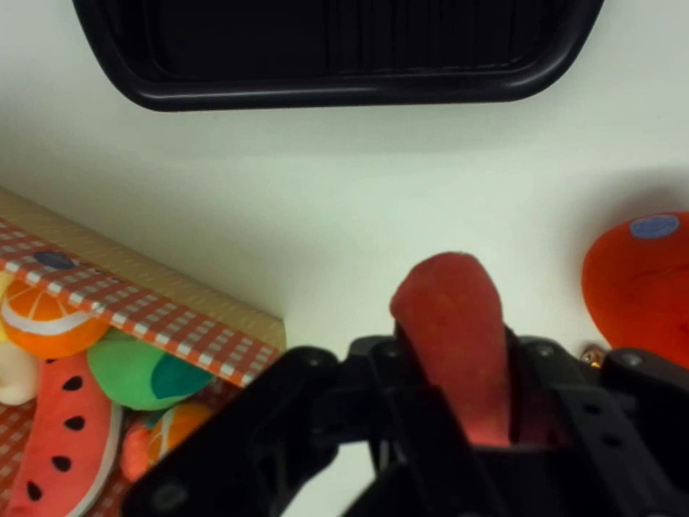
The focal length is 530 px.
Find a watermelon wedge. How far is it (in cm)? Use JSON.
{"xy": [75, 435], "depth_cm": 30.9}
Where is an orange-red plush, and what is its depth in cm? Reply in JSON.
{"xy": [682, 291], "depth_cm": 22.4}
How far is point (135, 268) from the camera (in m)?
0.31
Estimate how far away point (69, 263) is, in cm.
27.2
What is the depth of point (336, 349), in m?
0.34
